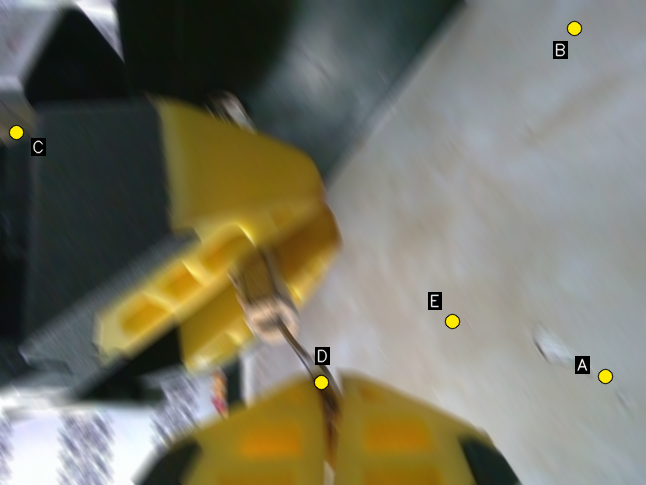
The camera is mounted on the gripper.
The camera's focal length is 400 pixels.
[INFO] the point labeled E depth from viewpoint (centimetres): 10.9
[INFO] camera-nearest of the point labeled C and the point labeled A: point labeled A
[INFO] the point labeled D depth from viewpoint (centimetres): 8.5
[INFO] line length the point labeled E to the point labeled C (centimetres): 15.1
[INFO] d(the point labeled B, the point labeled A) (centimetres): 6.6
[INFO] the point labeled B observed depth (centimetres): 7.6
